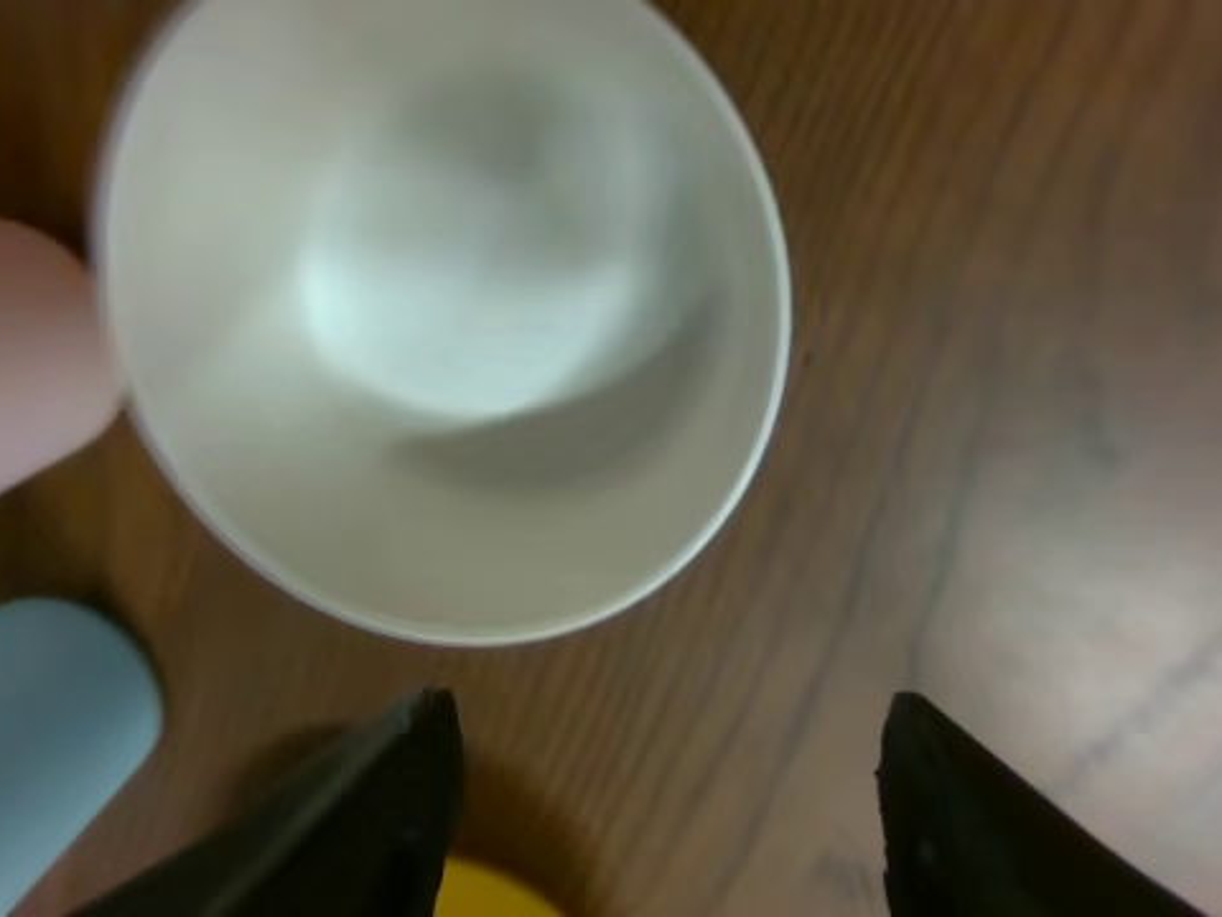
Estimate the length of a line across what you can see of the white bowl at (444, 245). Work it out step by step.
Real size ≈ 12.4 cm
Edge pixels: (110, 322), (787, 322)
Size in pixels = 787 - 110 = 677 px
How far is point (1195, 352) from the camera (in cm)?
16.2
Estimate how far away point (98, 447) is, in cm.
20.7
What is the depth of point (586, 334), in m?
0.18
